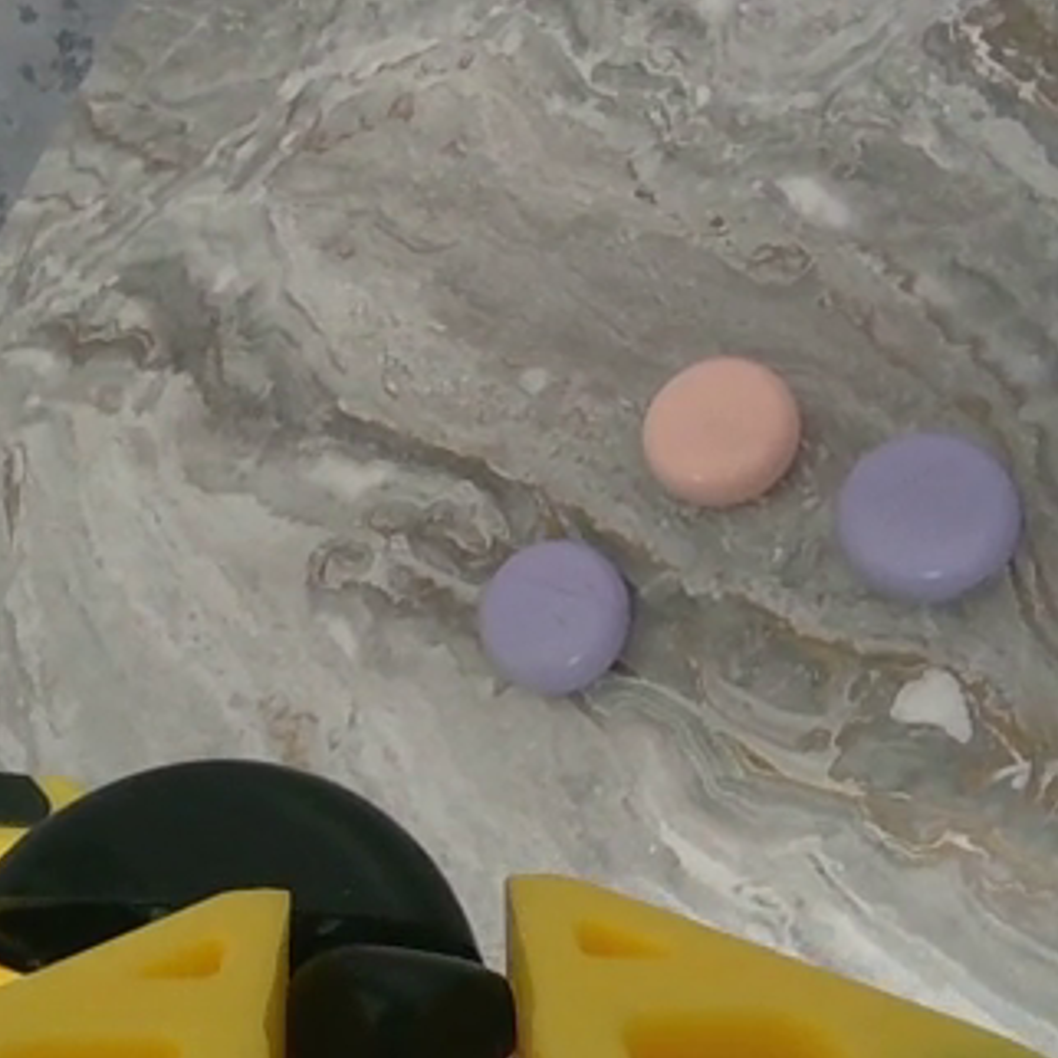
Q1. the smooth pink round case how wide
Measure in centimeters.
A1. 4.9 cm.

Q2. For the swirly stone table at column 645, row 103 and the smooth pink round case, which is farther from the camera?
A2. The swirly stone table.

